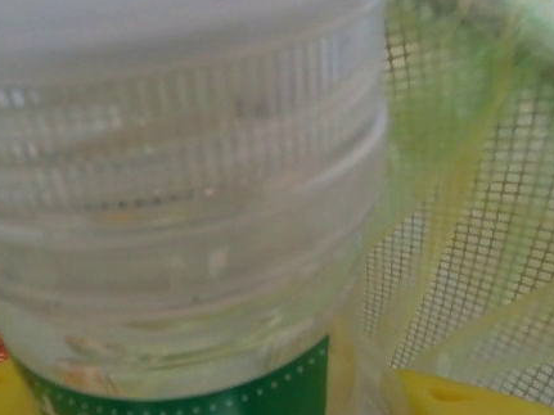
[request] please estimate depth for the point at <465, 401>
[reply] 3.1 inches
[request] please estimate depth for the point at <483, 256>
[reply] 5.9 inches
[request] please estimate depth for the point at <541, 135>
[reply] 4.6 inches
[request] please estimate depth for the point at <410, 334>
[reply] 7.4 inches
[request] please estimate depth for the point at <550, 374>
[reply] 5.8 inches
